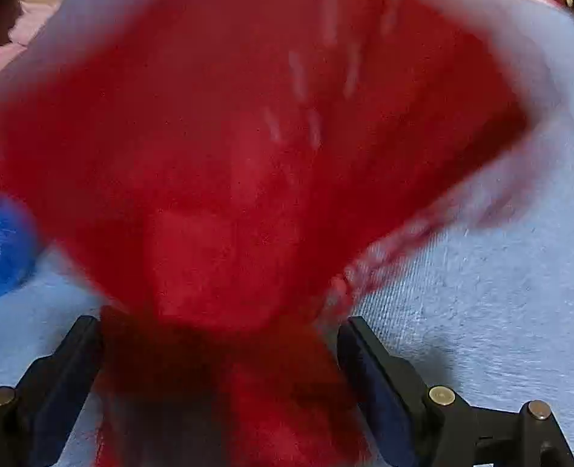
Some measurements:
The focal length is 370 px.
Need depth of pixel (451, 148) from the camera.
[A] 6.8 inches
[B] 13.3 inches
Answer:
[A] 6.8 inches
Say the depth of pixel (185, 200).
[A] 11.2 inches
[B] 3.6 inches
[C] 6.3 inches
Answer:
[C] 6.3 inches
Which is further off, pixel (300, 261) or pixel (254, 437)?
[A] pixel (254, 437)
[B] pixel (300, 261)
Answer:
[B] pixel (300, 261)
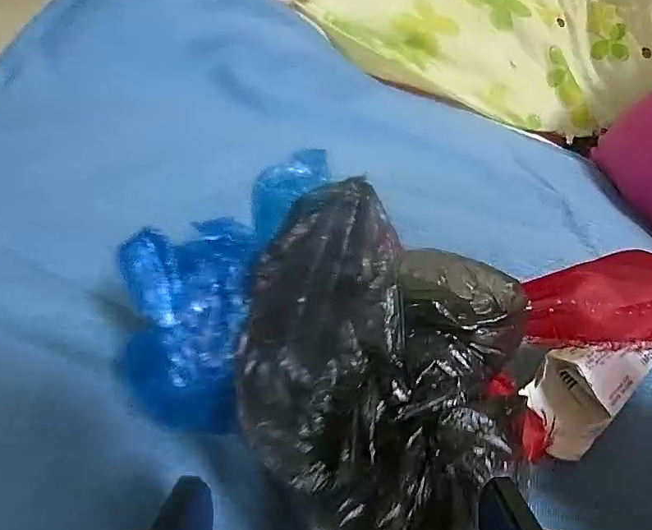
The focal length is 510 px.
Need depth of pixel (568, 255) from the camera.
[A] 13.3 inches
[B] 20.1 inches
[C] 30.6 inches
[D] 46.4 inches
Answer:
[A] 13.3 inches
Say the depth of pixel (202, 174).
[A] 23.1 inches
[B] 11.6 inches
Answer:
[B] 11.6 inches
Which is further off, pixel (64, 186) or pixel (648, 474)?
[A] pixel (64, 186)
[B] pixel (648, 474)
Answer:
[A] pixel (64, 186)
